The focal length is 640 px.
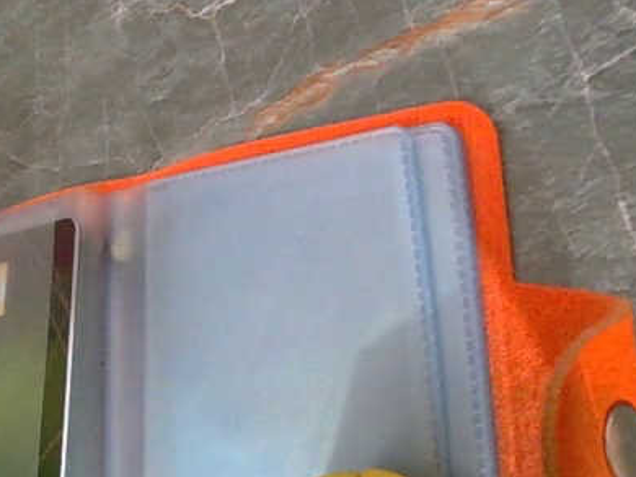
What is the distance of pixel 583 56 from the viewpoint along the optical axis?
0.310 ft

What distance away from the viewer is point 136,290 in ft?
0.39

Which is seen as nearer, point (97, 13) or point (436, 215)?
point (436, 215)

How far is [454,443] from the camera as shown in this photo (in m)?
0.09

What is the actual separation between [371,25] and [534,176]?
42mm

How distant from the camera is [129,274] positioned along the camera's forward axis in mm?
121

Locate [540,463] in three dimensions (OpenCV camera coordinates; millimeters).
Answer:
(30, 31, 84)

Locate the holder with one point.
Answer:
[522, 319]

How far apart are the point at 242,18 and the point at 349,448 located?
85 millimetres

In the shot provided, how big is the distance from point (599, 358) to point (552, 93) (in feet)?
0.13

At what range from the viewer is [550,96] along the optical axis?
96 mm

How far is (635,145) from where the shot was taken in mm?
88

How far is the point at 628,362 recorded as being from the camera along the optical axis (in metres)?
0.08

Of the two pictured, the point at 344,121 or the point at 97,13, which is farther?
the point at 97,13

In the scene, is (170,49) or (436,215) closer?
(436,215)

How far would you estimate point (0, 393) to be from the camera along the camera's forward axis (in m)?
0.13

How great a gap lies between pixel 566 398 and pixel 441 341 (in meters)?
0.02

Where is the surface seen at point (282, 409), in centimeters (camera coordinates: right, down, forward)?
(-0.6, 2.8, 10.2)
